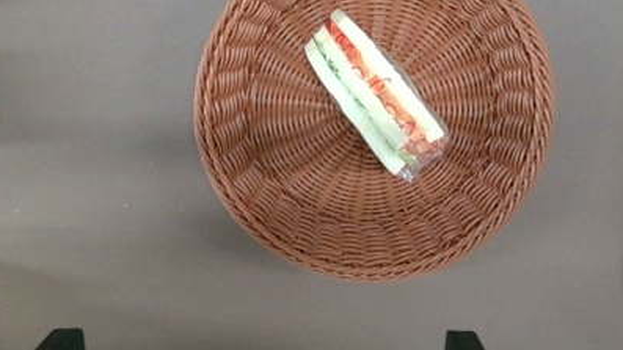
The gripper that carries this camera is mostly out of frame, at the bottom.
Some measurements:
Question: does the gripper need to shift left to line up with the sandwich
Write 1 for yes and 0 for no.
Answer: 0

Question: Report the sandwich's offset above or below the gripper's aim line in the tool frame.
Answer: Shift 4.1 centimeters up to line up.

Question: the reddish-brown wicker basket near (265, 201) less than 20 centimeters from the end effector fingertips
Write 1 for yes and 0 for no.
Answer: 0

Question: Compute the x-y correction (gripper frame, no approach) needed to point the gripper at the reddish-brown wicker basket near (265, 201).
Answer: The gripper should go 2.9 centimeters left and 6.0 centimeters down.

